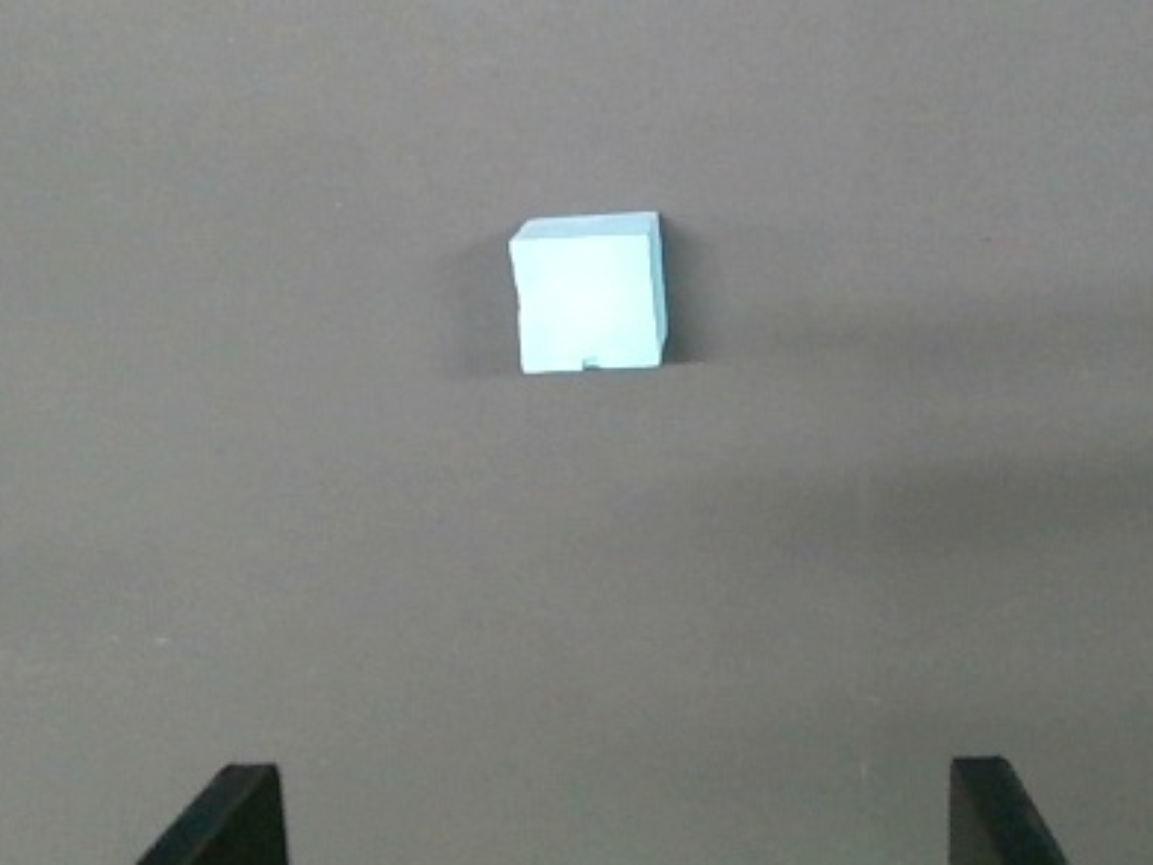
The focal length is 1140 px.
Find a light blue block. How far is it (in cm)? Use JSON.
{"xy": [589, 295], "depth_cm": 49.0}
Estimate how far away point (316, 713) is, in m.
0.625
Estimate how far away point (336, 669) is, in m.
0.616
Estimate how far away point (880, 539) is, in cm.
58.6
